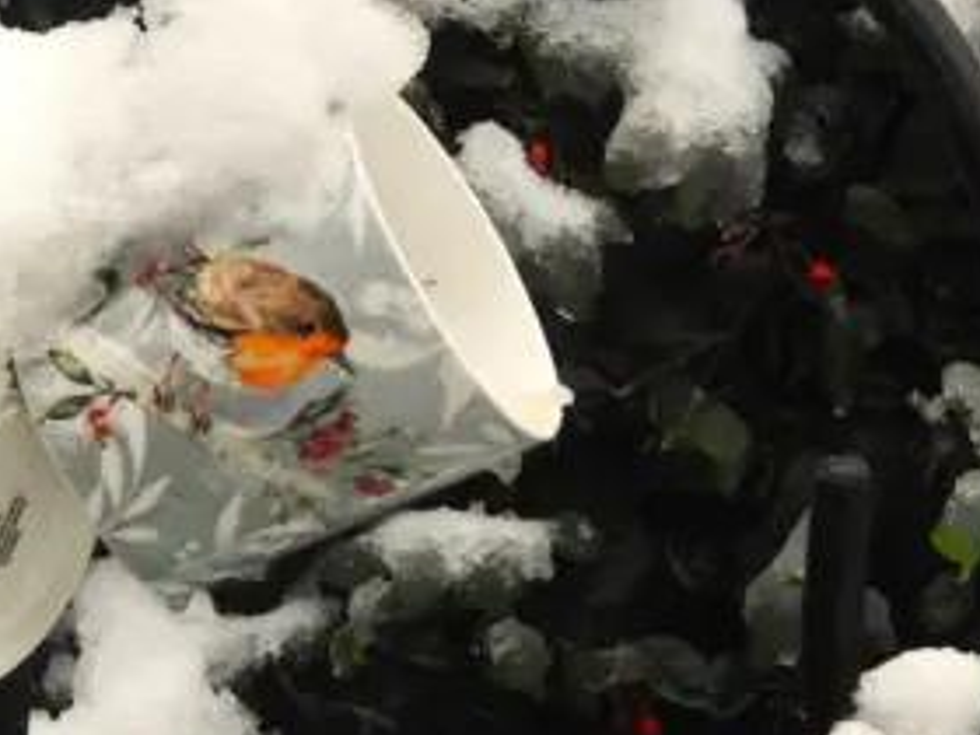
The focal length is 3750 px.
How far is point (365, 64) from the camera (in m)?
0.802
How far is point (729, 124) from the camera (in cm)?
121.7
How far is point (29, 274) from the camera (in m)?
0.789
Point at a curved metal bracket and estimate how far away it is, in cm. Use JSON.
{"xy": [918, 47], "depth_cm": 77.0}
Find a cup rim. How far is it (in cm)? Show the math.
Location: (470, 232)
Endpoints: (369, 99), (554, 435)
Span in pixels = √((554 - 369)² + (435 - 99)²) = 384 px
True span ≈ 9.0 cm
Distance = focal length × true span / span in pixels = 3750 × 9.0 / 384 = 87.9 cm
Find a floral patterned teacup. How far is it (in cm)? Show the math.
Location: (302, 372)
Endpoints: (78, 484), (505, 260)
Span in pixels = √((505 - 78)² + (484 - 260)²) = 482 px
True span ≈ 10.2 cm
Distance = focal length × true span / span in pixels = 3750 × 10.2 / 482 = 79.4 cm
